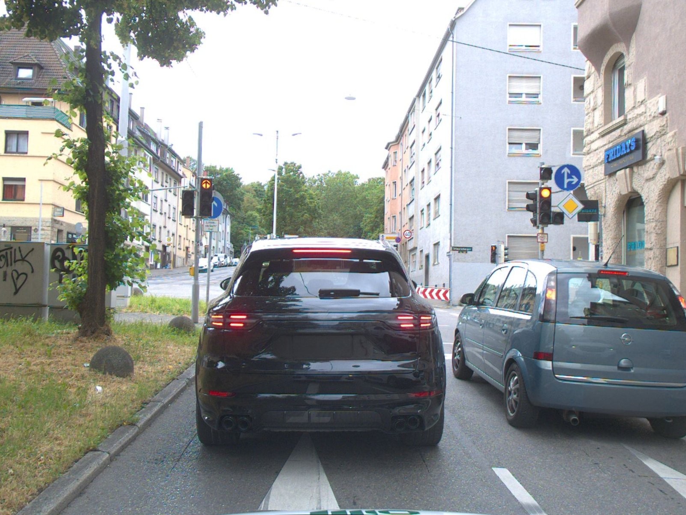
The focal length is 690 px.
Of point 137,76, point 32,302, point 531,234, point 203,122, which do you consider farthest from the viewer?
point 531,234

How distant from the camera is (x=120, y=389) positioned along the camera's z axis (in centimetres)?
704

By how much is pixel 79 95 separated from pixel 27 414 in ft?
17.7

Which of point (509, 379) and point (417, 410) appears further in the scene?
point (509, 379)

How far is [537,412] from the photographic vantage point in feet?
21.2

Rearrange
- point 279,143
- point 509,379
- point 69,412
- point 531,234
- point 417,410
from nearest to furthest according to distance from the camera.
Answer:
point 417,410, point 69,412, point 509,379, point 531,234, point 279,143

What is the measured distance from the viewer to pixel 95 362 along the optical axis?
27.6ft

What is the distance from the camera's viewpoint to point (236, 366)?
496 cm

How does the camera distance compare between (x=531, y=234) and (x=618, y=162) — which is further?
(x=531, y=234)

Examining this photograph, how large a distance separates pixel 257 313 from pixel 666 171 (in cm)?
1178

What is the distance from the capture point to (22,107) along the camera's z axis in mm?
49224

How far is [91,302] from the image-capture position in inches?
385

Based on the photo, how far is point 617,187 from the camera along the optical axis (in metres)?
16.3

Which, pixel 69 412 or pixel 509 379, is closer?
pixel 69 412

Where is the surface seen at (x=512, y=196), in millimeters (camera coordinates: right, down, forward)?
(8895, -3041, 36539)

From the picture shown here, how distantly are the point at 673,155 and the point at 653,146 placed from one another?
1.03m

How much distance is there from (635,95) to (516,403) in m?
11.0

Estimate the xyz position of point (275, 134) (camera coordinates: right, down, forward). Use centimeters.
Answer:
(-459, -789, 4666)

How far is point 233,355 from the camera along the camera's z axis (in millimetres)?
4796

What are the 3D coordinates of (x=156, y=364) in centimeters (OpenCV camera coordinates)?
(-240, 131, 884)

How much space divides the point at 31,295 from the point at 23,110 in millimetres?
38842

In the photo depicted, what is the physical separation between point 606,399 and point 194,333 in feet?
24.2

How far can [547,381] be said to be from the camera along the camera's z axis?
622 centimetres
